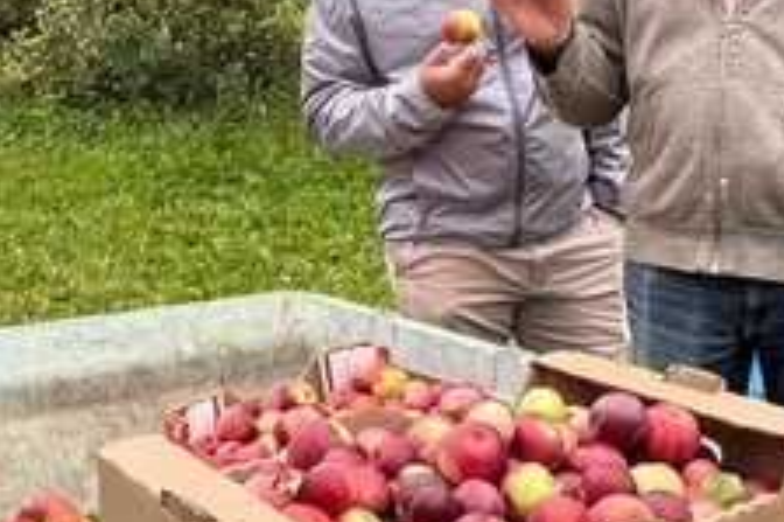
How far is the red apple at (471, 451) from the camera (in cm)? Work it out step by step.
Opposite edges: (433, 454), (508, 454)
Real size ~ 10.3 cm
Apparent size = 508 - 433 = 75 px
Focal length ~ 1370 px
Distance from the camera = focal length * real size / apparent size = 1370 * 10.3 / 75 = 188.1 cm
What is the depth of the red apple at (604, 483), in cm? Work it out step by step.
Opposite edges: (579, 483), (636, 483)
Real size ~ 7.5 cm
Apparent size = 636 - 579 = 57 px
Distance from the camera = focal length * real size / apparent size = 1370 * 7.5 / 57 = 180.3 cm
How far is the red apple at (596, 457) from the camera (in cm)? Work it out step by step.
Opposite edges: (565, 463), (625, 459)
Real size ~ 8.3 cm
Apparent size = sqrt((625 - 565)**2 + (463 - 459)**2) = 60 px
Distance from the camera = focal length * real size / apparent size = 1370 * 8.3 / 60 = 189.5 cm
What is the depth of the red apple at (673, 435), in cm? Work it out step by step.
Opposite edges: (673, 404), (673, 466)
Real size ~ 8.8 cm
Apparent size = 466 - 404 = 62 px
Distance from the camera = focal length * real size / apparent size = 1370 * 8.8 / 62 = 194.5 cm
